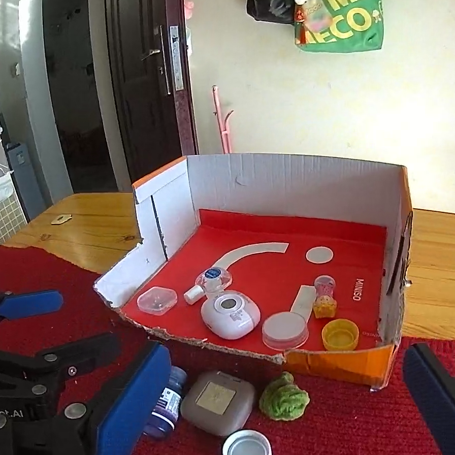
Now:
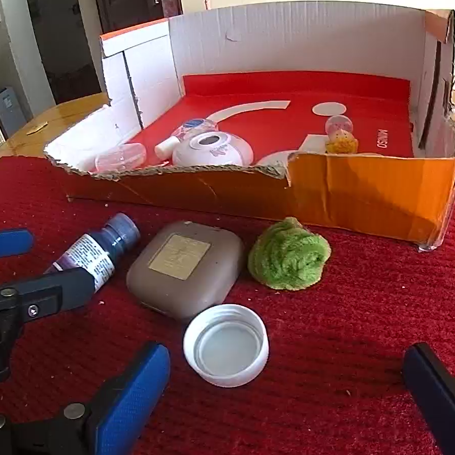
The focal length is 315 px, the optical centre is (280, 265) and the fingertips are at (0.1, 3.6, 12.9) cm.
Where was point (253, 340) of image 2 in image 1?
[262, 449]
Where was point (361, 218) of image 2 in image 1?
[331, 375]
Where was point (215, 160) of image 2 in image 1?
[234, 326]
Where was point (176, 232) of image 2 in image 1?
[212, 380]
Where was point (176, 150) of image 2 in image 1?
[203, 307]
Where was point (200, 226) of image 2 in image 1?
[227, 376]
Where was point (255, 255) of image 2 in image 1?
[263, 401]
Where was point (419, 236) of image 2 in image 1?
[370, 382]
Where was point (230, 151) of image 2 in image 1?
[244, 316]
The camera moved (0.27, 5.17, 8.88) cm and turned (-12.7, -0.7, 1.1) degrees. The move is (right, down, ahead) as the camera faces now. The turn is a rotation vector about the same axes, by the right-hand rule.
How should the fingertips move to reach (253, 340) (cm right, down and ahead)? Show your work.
Match in image 1: (262, 449)
Lens distortion: too large to triangulate
Depth by eye ~ 11.7 cm
Right of the camera = (x - centre x) * depth / focal length = (253 - 280) * 11.7 / 315 = -1.0 cm
Down from the camera = (y - centre y) * depth / focal length = (340 - 265) * 11.7 / 315 = 2.8 cm
Offset = (right, down, depth) - fingertips = (-1.0, 2.8, 11.7) - (0.1, 3.6, 12.9) = (-1.1, -0.8, -1.2) cm
Is that point where the fingertips would close? maybe
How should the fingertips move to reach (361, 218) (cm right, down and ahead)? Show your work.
Match in image 1: (331, 375)
Lens distortion: too large to triangulate
Depth by eye ~ 14.6 cm
Right of the camera = (x - centre x) * depth / focal length = (361 - 280) * 14.6 / 315 = 3.8 cm
Down from the camera = (y - centre y) * depth / focal length = (218 - 265) * 14.6 / 315 = -2.2 cm
Offset = (right, down, depth) - fingertips = (3.8, -2.2, 14.6) - (0.1, 3.6, 12.9) = (3.7, -5.8, 1.7) cm
Is that point where the fingertips would close? no
